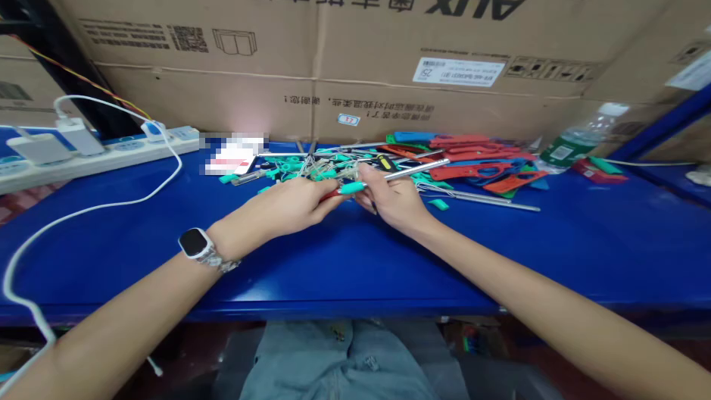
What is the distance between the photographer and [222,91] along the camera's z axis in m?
0.385

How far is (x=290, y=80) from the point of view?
0.380 m

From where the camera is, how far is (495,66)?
1.253ft

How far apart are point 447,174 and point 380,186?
232 mm

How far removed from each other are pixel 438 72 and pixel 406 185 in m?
0.290

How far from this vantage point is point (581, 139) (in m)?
0.473

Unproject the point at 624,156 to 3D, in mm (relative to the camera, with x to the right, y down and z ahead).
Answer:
(638, -142, 610)

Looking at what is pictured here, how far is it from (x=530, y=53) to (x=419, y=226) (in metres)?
0.415

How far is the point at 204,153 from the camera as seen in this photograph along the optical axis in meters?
0.454

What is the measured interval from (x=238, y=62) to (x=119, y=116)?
0.305m

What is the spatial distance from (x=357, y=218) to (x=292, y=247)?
0.095 m

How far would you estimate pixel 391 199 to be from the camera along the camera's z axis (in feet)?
0.905

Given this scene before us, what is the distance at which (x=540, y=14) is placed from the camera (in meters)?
0.326

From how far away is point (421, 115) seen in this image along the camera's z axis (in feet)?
1.541

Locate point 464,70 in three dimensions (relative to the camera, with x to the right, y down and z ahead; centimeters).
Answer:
(18.2, -28.7, 38.3)

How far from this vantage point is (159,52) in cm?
31.8

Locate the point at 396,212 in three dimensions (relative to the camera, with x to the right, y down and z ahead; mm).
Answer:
(45, 17, 278)
